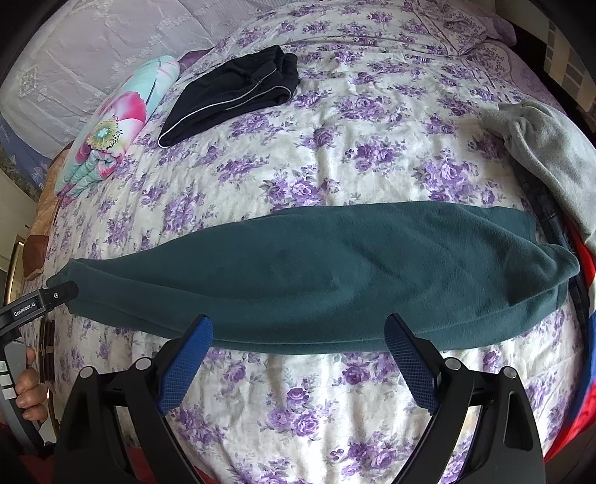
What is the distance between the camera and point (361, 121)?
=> about 9in
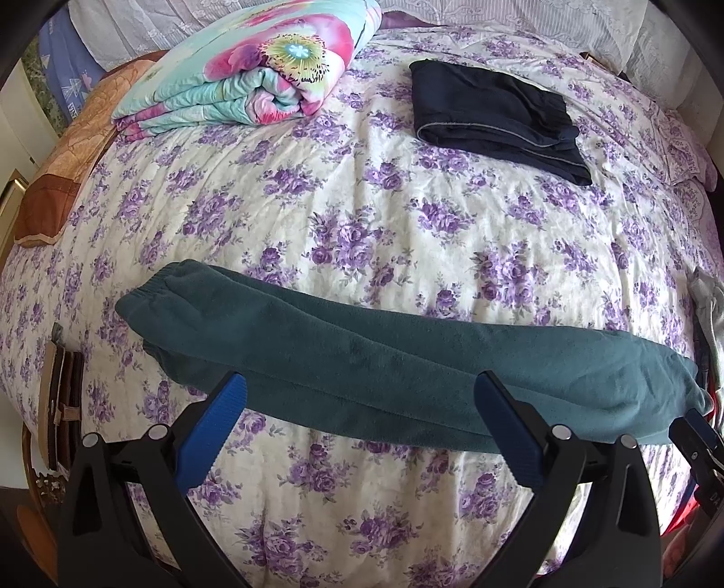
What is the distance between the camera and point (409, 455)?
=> about 9in
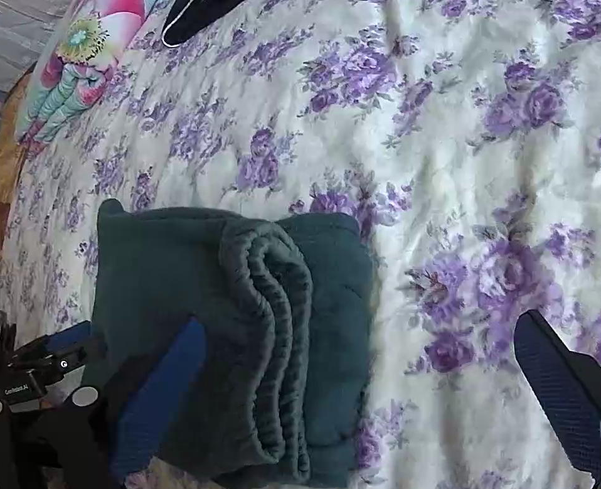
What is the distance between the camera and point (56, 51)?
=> about 18in
